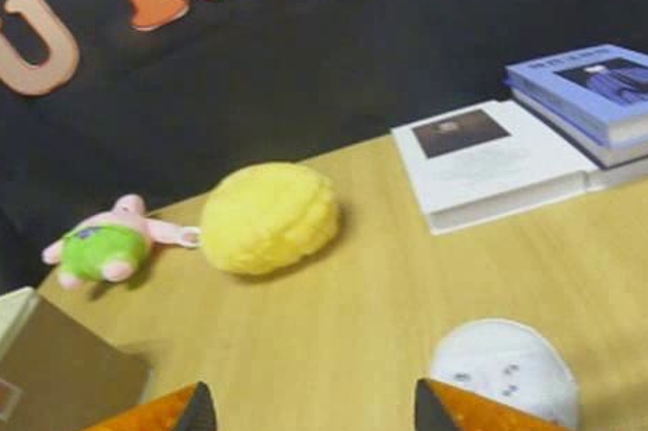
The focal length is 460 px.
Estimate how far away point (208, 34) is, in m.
0.67
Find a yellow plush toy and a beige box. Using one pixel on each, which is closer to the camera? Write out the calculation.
Yellow plush toy: pixel (268, 209), depth ≈ 39.0 cm
Beige box: pixel (13, 377), depth ≈ 25.1 cm
Depths: 25.1 < 39.0
Closer: beige box
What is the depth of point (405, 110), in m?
0.75
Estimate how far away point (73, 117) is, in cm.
79.4
